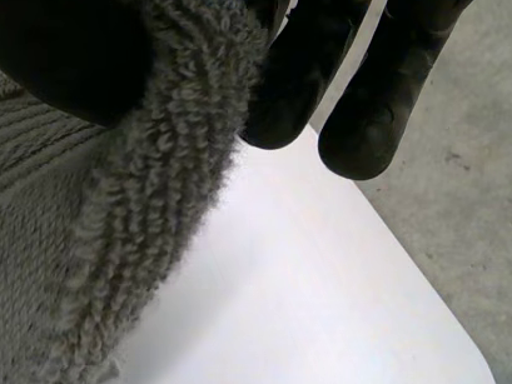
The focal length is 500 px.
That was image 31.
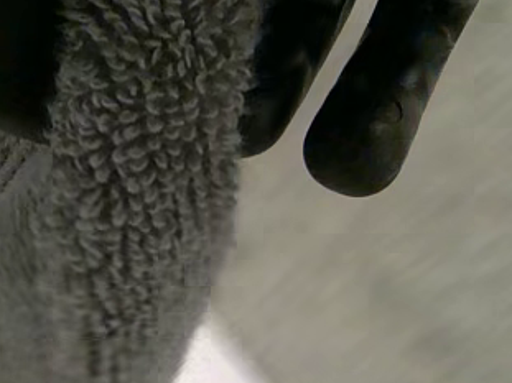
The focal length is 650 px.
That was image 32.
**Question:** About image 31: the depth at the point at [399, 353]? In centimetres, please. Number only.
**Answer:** 45.6

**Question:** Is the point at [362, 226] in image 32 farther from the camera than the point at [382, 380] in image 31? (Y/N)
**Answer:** Y.

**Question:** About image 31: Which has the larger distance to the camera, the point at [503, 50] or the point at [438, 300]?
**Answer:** point at [438, 300]

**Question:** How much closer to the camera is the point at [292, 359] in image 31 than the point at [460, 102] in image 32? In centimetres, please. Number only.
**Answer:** 27.2

